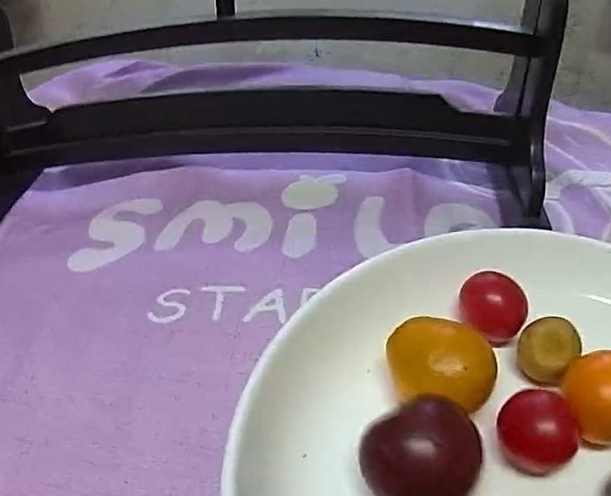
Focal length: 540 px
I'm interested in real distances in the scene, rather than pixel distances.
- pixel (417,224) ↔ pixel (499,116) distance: 82 mm.
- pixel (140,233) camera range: 297 mm.
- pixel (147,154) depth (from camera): 332 mm.
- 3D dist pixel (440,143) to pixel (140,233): 176 mm.
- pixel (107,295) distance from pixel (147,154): 111 mm.
